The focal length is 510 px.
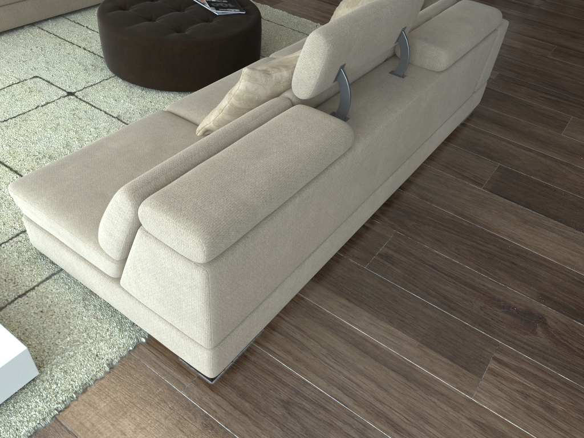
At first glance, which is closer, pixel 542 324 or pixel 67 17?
pixel 542 324

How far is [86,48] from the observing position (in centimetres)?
350

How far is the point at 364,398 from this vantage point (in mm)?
1726

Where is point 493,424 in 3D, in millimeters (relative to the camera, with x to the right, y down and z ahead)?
(674, 687, 1691)

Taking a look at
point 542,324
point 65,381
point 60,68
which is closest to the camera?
point 65,381

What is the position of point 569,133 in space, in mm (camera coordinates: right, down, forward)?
(1750, -541, 3190)

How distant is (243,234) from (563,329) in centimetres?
142

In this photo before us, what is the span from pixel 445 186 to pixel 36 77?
8.36ft

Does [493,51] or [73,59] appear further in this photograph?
[73,59]

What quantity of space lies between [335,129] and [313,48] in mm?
279

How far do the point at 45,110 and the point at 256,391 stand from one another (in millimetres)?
2110

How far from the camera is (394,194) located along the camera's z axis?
2.58 m

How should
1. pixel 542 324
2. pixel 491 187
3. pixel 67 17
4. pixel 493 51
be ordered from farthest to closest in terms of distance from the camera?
pixel 67 17
pixel 493 51
pixel 491 187
pixel 542 324

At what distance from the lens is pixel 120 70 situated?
314 centimetres

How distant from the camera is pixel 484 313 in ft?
6.71

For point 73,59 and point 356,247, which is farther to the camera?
point 73,59

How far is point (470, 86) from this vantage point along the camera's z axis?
2846 millimetres

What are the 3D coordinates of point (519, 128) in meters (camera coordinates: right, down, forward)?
(1.43, -0.57, 3.18)

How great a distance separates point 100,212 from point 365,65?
1.26 metres

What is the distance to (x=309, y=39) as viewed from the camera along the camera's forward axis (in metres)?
1.68

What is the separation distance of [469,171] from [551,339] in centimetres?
109

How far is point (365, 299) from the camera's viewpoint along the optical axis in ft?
6.74

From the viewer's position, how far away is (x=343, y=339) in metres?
1.90
